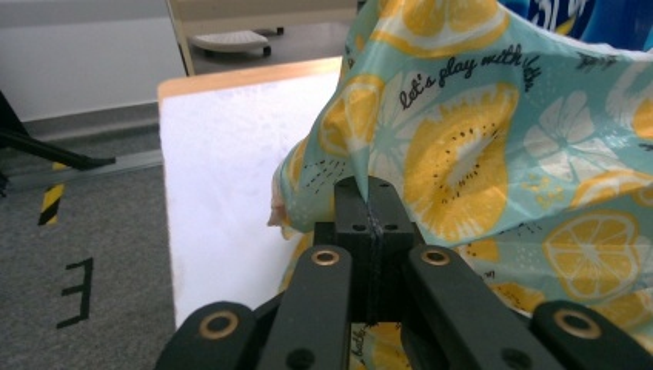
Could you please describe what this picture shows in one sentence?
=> A black robotic gripper is at a piece of teal material printed with yellow and white citrus and kiwi slices, above a white-topped table in a room with a grey floor.
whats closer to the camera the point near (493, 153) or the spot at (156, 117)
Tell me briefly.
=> The point near (493, 153) sits closer.
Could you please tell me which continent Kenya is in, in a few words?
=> Kenya is in Africa.
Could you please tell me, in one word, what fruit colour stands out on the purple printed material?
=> Teal, not purple; the fruit is yellow.
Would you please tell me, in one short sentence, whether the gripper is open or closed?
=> The gripper looks closed, with its jaws together.
